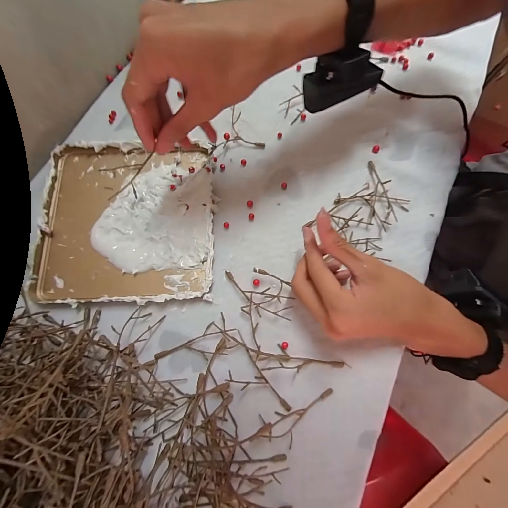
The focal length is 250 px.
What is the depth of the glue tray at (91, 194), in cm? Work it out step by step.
Opposite edges: (40, 227), (213, 227)
Physical span ≈ 19.5 cm
Apparent span = 213 - 40 = 173 px
Distance from the camera = focal length · physical span / apparent span = 250 · 19.5 / 173 = 28.2 cm
